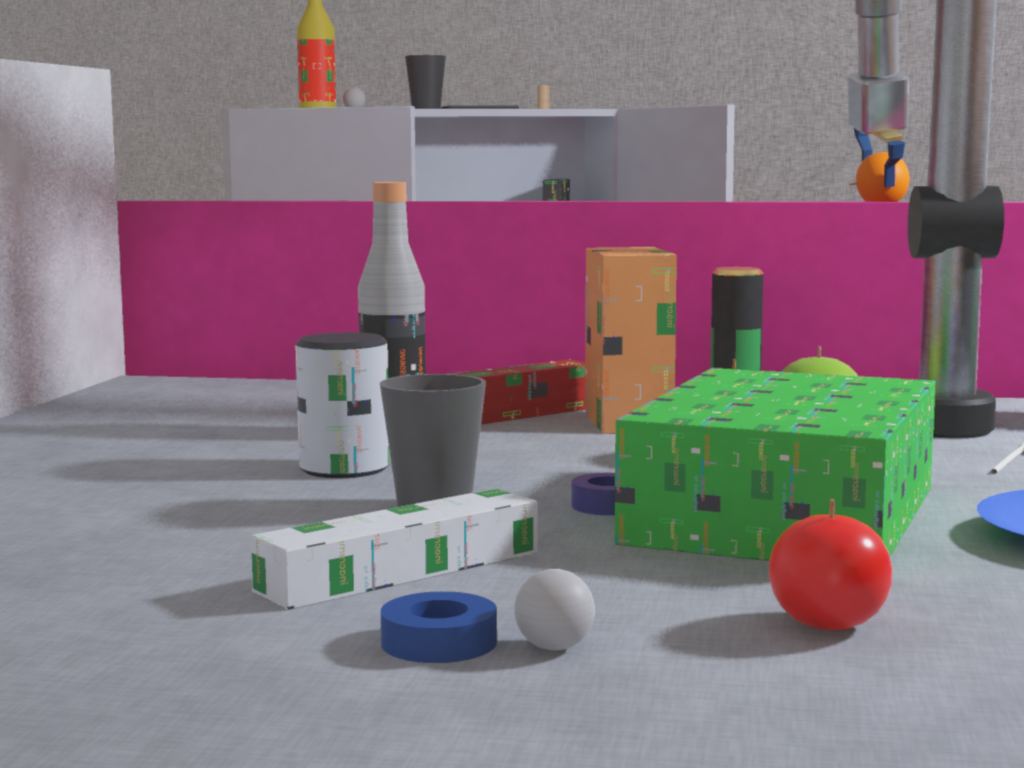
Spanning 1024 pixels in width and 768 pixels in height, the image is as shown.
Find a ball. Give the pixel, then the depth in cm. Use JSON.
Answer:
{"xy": [554, 609], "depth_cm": 75.7}

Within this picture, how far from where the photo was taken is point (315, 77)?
2.67 metres

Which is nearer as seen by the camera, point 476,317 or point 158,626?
point 158,626

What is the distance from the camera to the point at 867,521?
91.1cm

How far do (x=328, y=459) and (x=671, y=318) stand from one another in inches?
14.06

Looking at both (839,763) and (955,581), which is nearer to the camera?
(839,763)

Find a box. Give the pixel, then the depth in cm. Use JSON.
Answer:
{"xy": [391, 547], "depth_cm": 88.7}

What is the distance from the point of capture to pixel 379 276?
1299 millimetres

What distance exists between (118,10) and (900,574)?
4784 mm

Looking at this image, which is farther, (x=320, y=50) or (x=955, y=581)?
(x=320, y=50)

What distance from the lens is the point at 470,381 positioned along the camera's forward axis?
1.09 meters

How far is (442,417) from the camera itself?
40.72 inches

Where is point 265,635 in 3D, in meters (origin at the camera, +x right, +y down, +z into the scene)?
(-0.136, 0.138, 0.805)

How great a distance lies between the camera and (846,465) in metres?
0.91

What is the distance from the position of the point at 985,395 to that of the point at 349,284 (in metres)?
0.72

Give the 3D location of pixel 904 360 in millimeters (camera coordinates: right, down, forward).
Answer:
(426, -26, 1588)

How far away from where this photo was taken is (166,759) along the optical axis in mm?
644

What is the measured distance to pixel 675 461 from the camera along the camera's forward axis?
37.56 inches

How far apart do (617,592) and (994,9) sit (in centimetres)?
70.0
